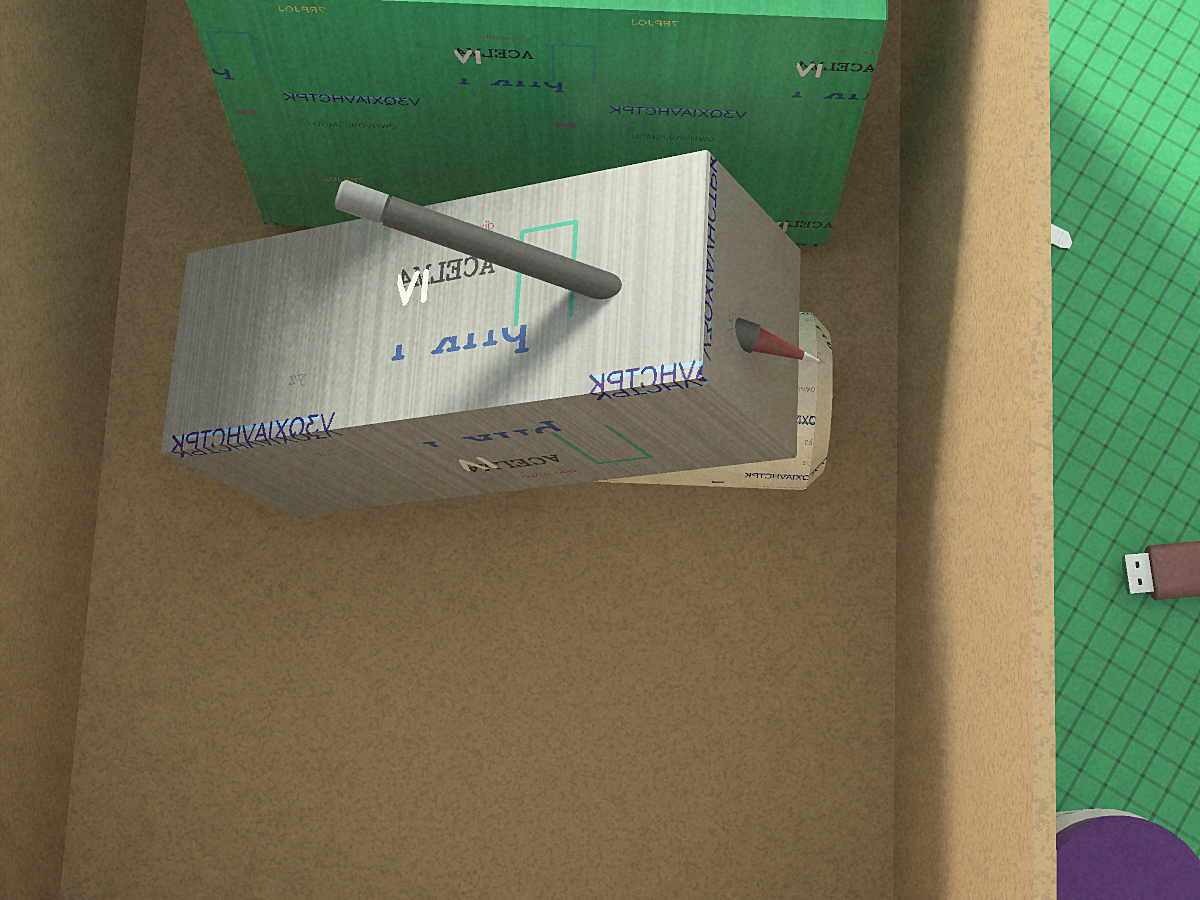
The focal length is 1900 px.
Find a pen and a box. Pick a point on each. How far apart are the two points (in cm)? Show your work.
Pen: pixel (519, 256), depth ≈ 53.6 cm
Box: pixel (489, 348), depth ≈ 55.5 cm
Difference across the image ≈ 2.7 cm
Depth difference = 55.5 - 53.6 = 1.9 cm
Total distance = sqrt(difference across the image^2 + depth difference^2) = sqrt(2.7^2 + 1.9^2) = 3.3 cm
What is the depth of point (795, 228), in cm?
68.7
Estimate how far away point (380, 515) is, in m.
0.69
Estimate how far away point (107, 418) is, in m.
0.69
